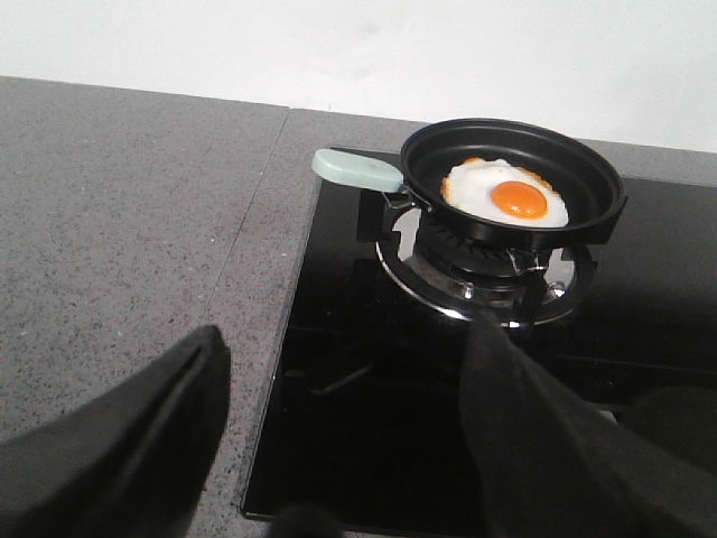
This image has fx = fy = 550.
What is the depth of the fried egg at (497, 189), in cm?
41.0
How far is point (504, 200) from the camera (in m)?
0.401
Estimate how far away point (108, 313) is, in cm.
38.8
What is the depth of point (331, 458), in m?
0.308
